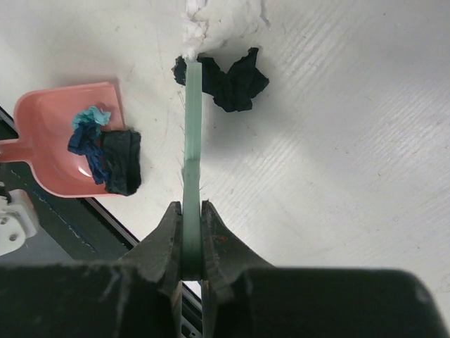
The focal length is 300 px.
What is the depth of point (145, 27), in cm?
30.4
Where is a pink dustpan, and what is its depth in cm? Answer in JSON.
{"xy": [47, 108], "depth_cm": 37.0}
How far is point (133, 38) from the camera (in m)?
0.32
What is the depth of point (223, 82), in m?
0.27
